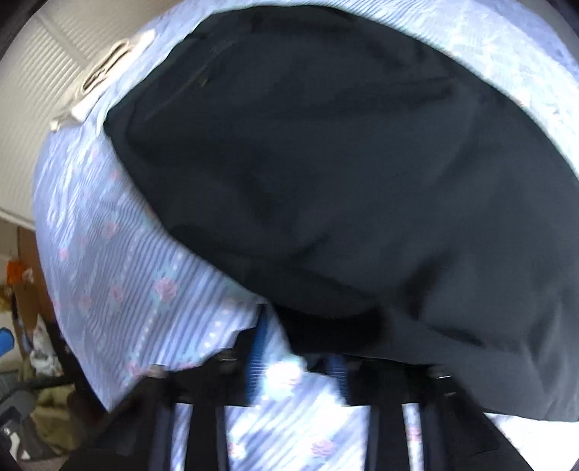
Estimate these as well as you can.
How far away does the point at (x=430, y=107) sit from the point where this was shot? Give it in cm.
Approx. 12.1 cm.
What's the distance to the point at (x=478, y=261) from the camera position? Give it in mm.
Approx. 96 mm.
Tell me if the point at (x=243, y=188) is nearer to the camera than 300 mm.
Yes.
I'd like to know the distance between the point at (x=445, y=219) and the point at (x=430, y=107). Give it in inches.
Approx. 3.3 in.
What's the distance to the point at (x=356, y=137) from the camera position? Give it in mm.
Approx. 122 mm.
